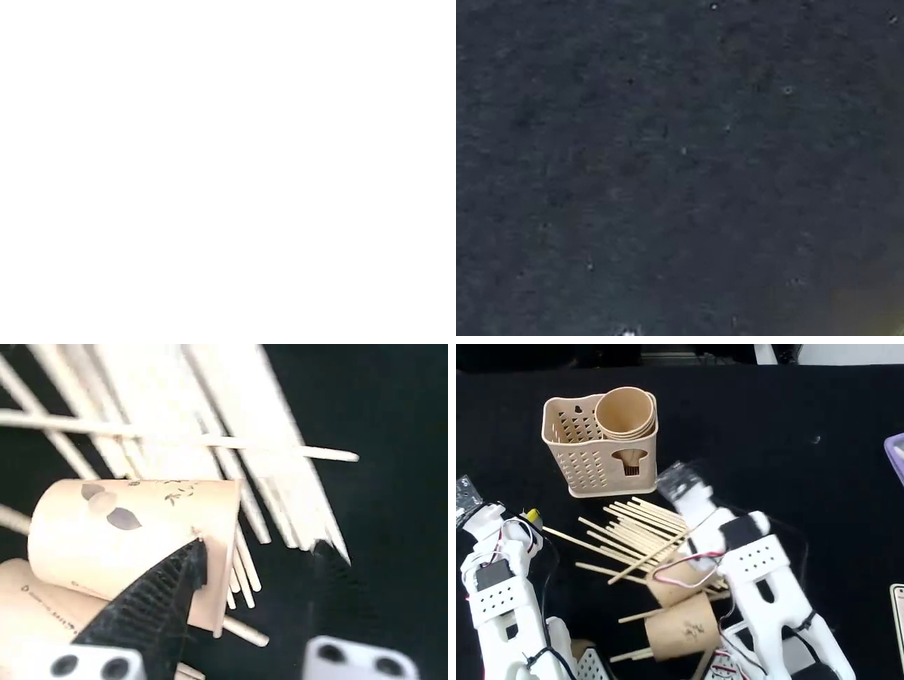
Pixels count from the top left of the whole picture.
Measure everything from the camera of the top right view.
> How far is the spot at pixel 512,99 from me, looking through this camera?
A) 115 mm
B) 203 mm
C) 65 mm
B) 203 mm
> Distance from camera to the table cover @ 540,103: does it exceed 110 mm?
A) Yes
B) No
A) Yes
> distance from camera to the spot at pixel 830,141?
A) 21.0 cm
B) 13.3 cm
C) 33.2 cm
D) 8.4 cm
A) 21.0 cm
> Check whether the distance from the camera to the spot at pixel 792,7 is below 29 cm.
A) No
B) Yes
B) Yes
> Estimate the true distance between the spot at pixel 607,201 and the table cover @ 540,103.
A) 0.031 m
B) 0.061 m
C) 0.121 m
A) 0.031 m
